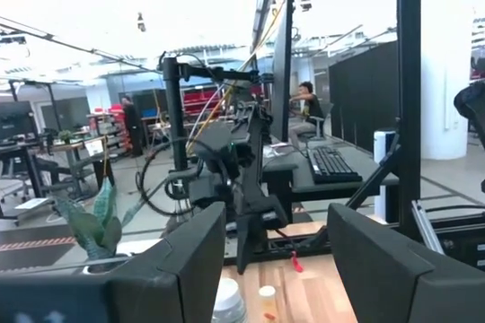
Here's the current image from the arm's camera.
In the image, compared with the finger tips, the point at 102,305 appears lower.
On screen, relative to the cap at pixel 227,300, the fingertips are higher.
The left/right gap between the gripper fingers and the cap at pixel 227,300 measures 4.3 cm to the left.
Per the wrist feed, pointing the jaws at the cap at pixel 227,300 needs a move down.
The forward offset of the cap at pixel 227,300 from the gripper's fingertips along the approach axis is 21.3 cm.
